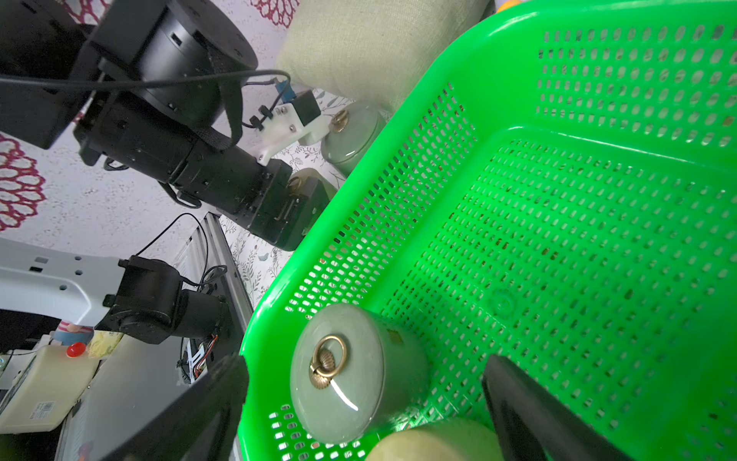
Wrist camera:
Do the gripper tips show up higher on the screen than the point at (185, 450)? Yes.
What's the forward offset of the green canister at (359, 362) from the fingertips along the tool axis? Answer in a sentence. For the fingertips to be even with the green canister at (359, 362), the arm must advance 1.8 in.
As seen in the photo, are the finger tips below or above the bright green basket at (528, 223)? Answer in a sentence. The finger tips appear below the bright green basket at (528, 223) in the photo.
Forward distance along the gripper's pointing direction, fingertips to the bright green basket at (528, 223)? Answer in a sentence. Along the gripper's pointing direction, the bright green basket at (528, 223) lies ahead of the fingertips by 5.6 in.
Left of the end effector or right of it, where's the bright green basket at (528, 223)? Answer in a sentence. Relative to the end effector, the bright green basket at (528, 223) falls on the right.
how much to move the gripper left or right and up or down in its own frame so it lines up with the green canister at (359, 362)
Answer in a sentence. In the end effector's frame, pointing the fingers straight at the green canister at (359, 362) calls for a shift of 0.2 in to the left and 2.2 in down.
